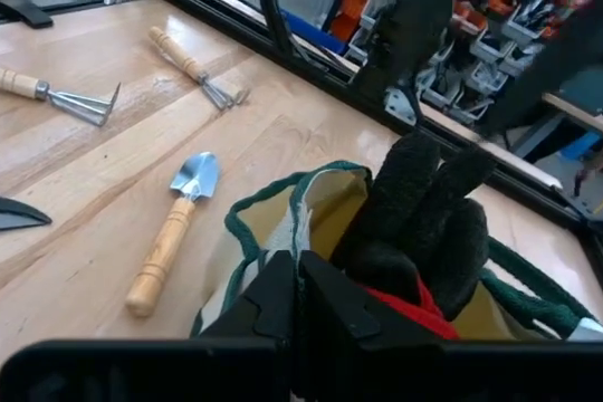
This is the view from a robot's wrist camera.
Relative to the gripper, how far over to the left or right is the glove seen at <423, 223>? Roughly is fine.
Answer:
Right: 0.06 m.
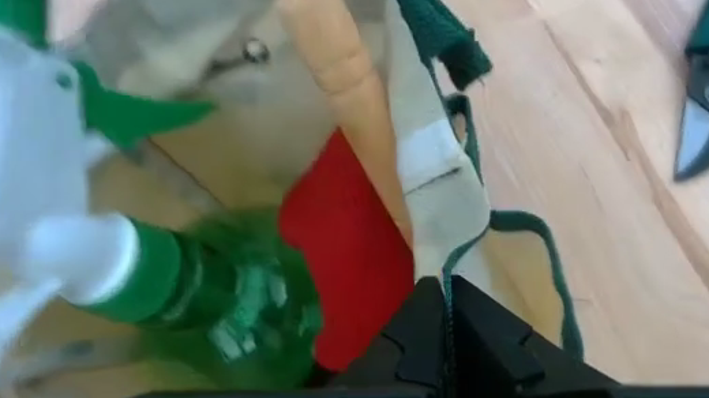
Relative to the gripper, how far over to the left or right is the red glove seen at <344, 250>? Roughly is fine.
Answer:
Left: 0.03 m.
